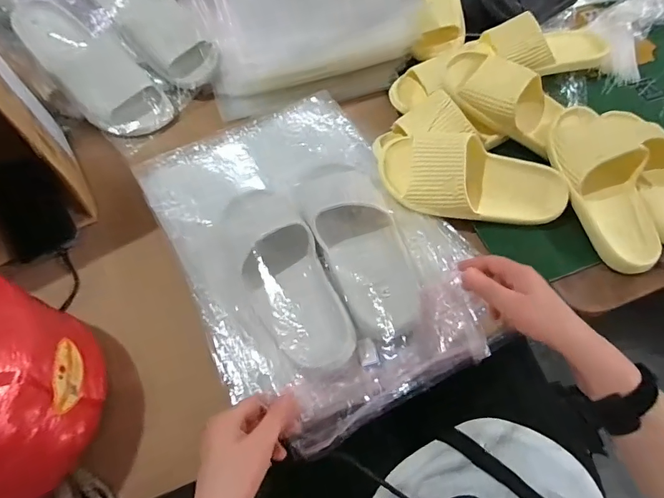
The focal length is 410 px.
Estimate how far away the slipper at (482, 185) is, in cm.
55.1
